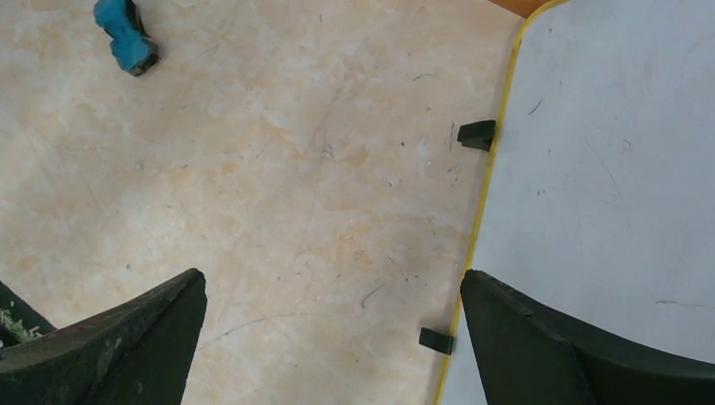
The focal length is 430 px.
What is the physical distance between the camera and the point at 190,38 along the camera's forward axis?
39.0cm

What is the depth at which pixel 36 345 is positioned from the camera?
0.079 metres

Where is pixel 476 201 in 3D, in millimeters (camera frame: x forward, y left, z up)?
(342, -94, 1)

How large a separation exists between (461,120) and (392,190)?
0.258 feet

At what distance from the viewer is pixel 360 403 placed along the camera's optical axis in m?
0.336

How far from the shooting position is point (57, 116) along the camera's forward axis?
1.313ft

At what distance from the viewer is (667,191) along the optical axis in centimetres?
20.9

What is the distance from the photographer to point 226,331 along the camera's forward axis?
0.357m

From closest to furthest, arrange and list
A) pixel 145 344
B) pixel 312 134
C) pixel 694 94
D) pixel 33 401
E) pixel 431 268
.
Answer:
pixel 33 401
pixel 145 344
pixel 694 94
pixel 431 268
pixel 312 134

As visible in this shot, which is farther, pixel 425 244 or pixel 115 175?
pixel 115 175

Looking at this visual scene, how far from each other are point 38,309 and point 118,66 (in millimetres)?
236

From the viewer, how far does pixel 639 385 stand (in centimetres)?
6.1

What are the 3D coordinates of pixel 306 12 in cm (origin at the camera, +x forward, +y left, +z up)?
(37.9, 4.5, 16.5)

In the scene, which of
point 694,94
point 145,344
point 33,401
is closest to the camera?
point 33,401

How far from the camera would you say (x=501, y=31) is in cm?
35.5

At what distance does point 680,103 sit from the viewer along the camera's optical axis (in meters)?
0.215

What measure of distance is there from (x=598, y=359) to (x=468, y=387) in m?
0.234

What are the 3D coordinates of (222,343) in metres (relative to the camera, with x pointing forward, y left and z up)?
(0.356, 0.114, -0.119)

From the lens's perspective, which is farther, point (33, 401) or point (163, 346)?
point (163, 346)

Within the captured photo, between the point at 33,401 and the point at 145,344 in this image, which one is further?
the point at 145,344

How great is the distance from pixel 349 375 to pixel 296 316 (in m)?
0.063

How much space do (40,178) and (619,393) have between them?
476mm

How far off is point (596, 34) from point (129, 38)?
363mm
